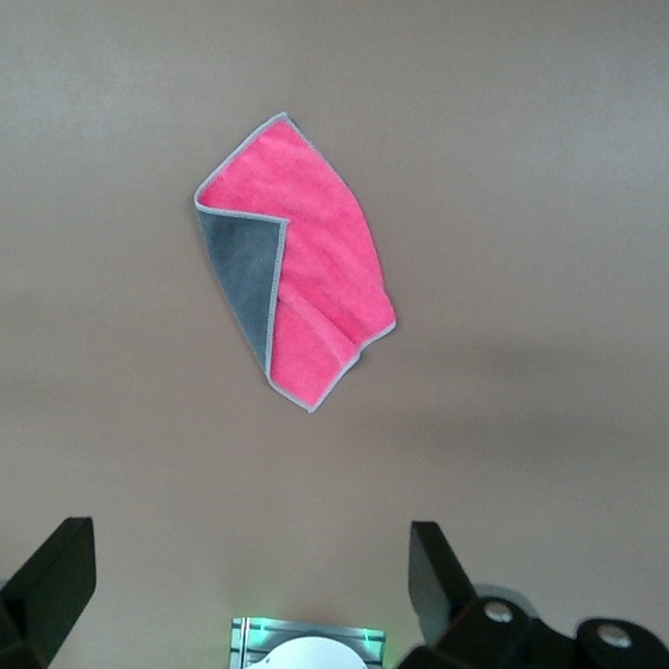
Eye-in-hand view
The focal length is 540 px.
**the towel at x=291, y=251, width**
Looks like 6.4 inches.

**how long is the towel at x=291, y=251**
Best guess, 10.0 inches.

